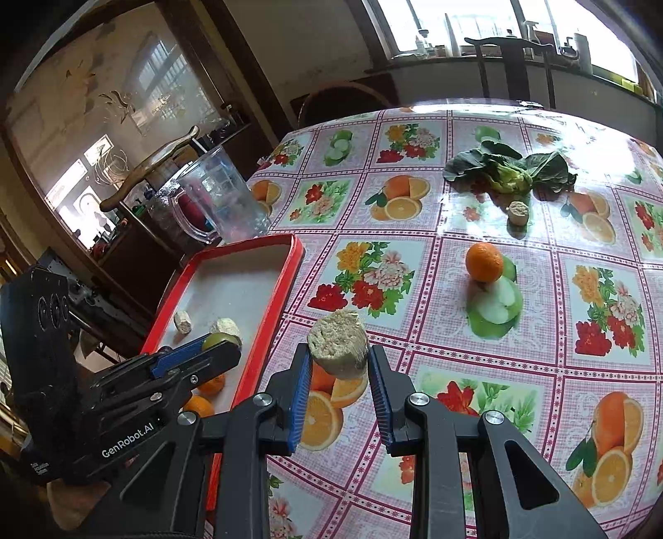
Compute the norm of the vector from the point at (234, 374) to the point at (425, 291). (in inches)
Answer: 7.7 in
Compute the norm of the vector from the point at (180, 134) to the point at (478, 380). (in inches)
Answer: 69.0 in
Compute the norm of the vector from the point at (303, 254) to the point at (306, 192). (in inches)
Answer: 5.8 in
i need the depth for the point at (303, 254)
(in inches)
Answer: 11.6 in
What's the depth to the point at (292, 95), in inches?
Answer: 56.8 in
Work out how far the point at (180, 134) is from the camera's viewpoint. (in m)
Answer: 1.140 m
